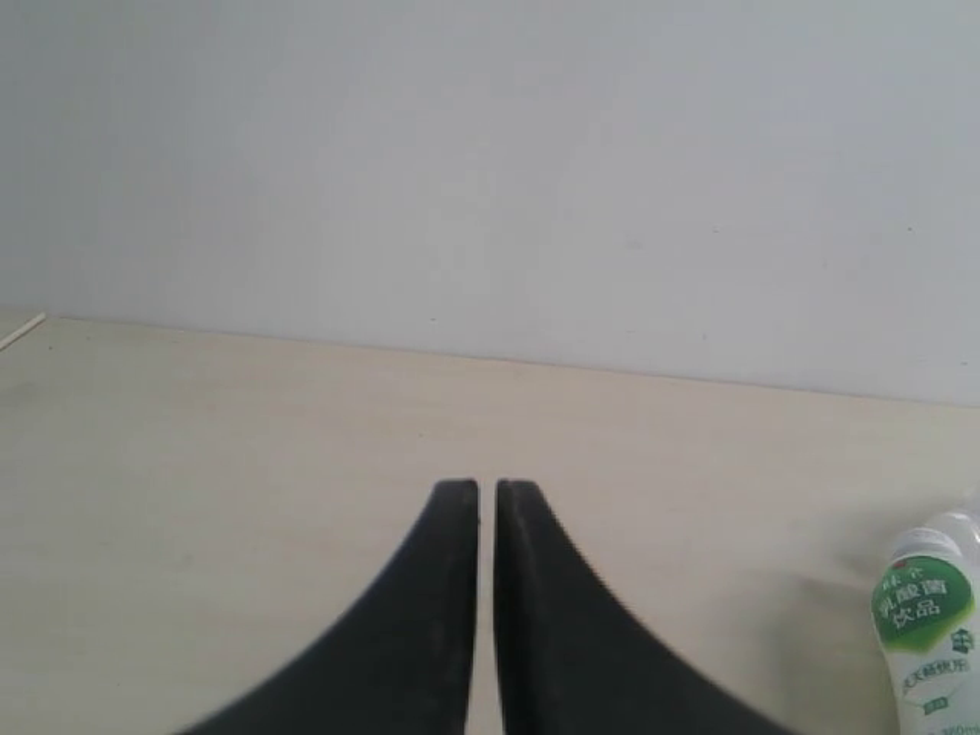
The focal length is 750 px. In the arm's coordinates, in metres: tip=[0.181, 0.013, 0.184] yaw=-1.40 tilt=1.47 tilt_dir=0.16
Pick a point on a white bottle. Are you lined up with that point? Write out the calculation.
White bottle: at (933, 620)
Going straight down, the gripper lands: below the picture
Error right in the picture ~ 0.228 m
Error up in the picture ~ 0.170 m
Picture right, in the arm's axes = (cos(yaw), sin(yaw)) = (cos(-1.40), sin(-1.40)) = (0.170, -0.985)
Picture up, in the arm's axes = (-sin(yaw), cos(yaw)) = (0.985, 0.170)
Move = error right * picture right + error up * picture up = 0.228 * (0.170, -0.985) + 0.170 * (0.985, 0.170) = (0.206, -0.196) m
Goal = tip + move = (0.181, 0.013) + (0.206, -0.196) = (0.387, -0.183) m
Length of the move = sqrt(0.206**2 + (-0.196)**2) = 0.284 m
Lined up (within 0.02 m)? 0.284 >= 0.02, so no
